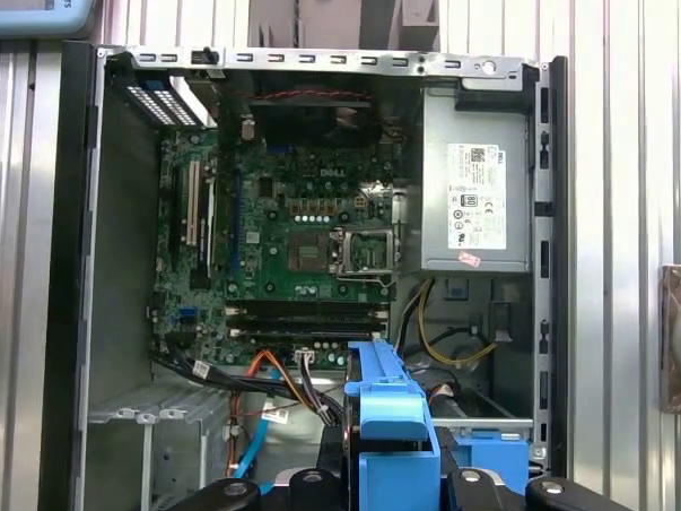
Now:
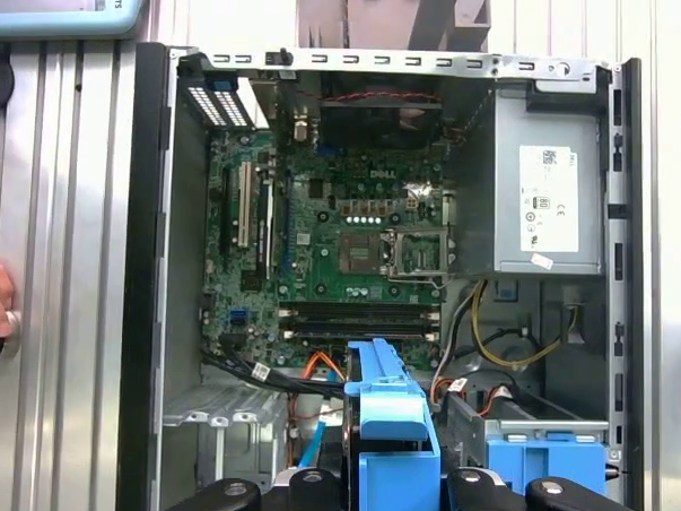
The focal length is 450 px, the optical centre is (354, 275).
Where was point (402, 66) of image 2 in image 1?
[327, 64]
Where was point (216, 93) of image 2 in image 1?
[156, 92]
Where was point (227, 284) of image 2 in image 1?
[177, 282]
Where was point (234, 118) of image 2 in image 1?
[181, 117]
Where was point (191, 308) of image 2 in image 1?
[138, 306]
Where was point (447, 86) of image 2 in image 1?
[379, 84]
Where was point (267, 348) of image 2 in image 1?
[216, 346]
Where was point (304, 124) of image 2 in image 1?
[252, 123]
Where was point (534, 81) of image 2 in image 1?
[461, 79]
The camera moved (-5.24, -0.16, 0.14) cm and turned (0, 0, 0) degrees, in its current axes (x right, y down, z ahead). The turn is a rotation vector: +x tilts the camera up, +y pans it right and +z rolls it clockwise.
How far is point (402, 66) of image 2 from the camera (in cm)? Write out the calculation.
Same point in image 1: (327, 64)
Lens distortion: small
Without the rotation = (327, 64) rotated by (0, 0, 0) degrees = (327, 64)
Shift in x = 327 - 402 = -75 px
Pixels from centre = 327 - 354 = -27 px
Depth = (focal length * move right - pixels from centre * move ahead) / shift = (450 * (-5.24) - (-27) * 0.14) / (-75) = (-2358 - (-3.78)) / (-75) = -2354.22 / (-75) = 31.4 cm
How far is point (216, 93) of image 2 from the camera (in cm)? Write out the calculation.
Same point in image 1: (156, 92)
Lens distortion: small
Without the rotation = (156, 92) rotated by (0, 0, 0) degrees = (156, 92)
Shift in x = 156 - 216 = -60 px
Pixels from centre = 156 - 354 = -198 px
Depth = (focal length * move right - pixels from centre * move ahead) / shift = (450 * (-5.24) - (-198) * 0.14) / (-60) = (-2358 - (-27.72)) / (-60) = -2330.28 / (-60) = 38.8 cm
